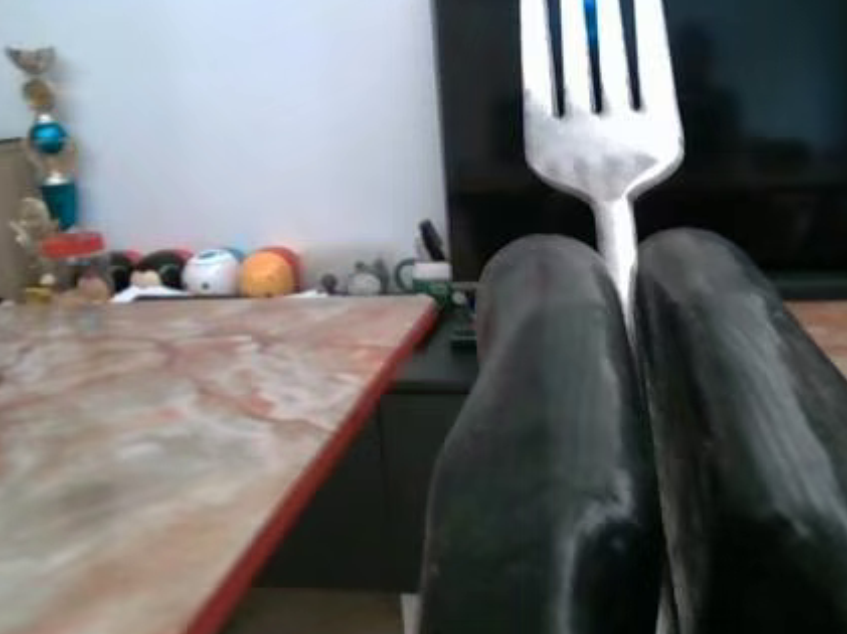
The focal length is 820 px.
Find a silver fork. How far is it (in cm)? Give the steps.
Location: (604, 155)
Endpoints: (523, 121), (678, 115)
Size in the image = √((678 − 523)² + (121 − 115)²) = 155 px
Actual size ≈ 2.3 cm
Distance = focal length × actual size ÷ size in the image = 820 × 2.3 ÷ 155 = 12.2 cm
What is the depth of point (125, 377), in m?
0.72
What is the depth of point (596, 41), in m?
0.12
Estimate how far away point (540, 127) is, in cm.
11.9
